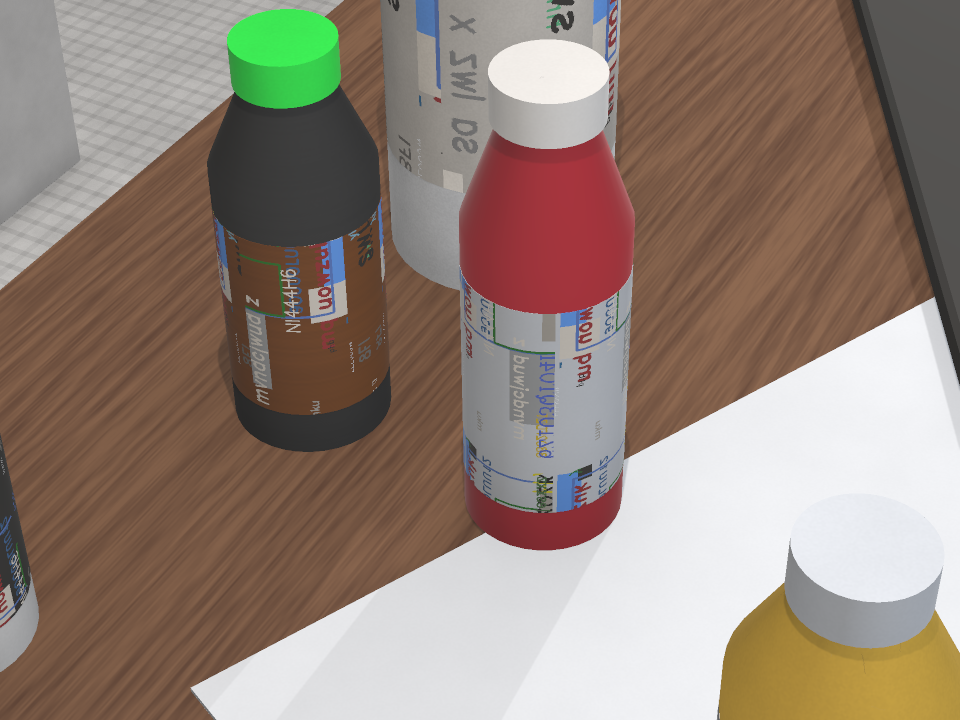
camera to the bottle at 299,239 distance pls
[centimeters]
About 55 centimetres.
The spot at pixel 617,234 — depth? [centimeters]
51 centimetres from the camera.
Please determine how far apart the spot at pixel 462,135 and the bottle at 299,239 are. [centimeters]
9 centimetres
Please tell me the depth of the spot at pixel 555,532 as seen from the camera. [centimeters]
Roughly 57 centimetres from the viewpoint.
